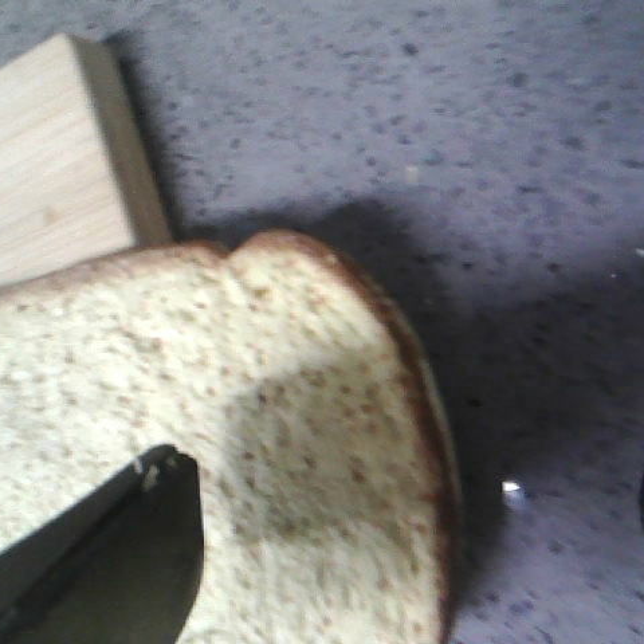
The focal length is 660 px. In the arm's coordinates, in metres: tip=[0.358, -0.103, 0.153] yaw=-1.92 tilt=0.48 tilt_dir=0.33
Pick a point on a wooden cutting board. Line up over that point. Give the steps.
Wooden cutting board: at (66, 184)
Going straight down, the gripper lands at: (444, 467)
Gap right in the picture ~ -0.103 m
Gap up in the picture ~ 0.067 m
Picture right, in the arm's axes = (cos(yaw), sin(yaw)) = (cos(-1.92), sin(-1.92)) = (-0.342, -0.940)
Picture up, in the arm's axes = (-sin(yaw), cos(yaw)) = (0.940, -0.342)
Move = gap right * picture right + gap up * picture up = -0.103 * (-0.342, -0.940) + 0.067 * (0.940, -0.342) = (0.098, 0.074) m
New position = tip + move = (0.358, -0.103) + (0.098, 0.074) = (0.456, -0.029) m
Length of the move = sqrt(0.098**2 + 0.074**2) = 0.123 m
Lined up before the move (within 0.02 m)? 0.123 >= 0.02, so no
